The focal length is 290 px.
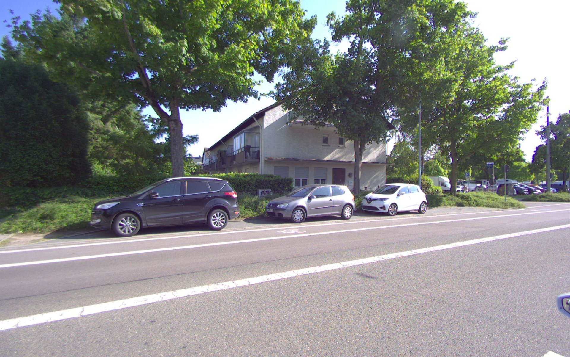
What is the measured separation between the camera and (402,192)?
1504cm

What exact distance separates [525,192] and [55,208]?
157ft

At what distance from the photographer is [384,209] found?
1433cm

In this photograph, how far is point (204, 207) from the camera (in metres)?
9.52

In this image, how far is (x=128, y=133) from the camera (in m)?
15.4

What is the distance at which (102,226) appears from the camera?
326 inches

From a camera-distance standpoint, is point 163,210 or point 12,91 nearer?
point 163,210

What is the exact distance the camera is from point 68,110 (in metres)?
13.0

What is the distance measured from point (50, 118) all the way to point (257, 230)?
10448 millimetres

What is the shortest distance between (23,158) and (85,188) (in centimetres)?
239

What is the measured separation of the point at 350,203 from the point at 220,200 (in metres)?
6.13

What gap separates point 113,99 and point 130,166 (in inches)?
131

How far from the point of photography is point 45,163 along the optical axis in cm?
1232

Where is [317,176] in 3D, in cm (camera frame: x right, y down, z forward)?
(256, -34, 2497)

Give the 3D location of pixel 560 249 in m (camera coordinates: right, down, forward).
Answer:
(6.05, 1.46, 6.47)

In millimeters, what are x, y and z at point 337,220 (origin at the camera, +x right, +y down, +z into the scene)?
(2032, 1545, 11674)

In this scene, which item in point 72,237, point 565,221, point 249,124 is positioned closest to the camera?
point 72,237

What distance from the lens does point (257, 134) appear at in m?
24.3

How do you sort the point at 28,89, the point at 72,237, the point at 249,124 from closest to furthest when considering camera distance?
the point at 72,237 → the point at 28,89 → the point at 249,124

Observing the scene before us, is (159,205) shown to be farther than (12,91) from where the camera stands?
No

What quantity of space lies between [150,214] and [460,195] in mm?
21603

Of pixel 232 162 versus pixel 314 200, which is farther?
pixel 232 162

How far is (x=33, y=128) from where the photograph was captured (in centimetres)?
1337
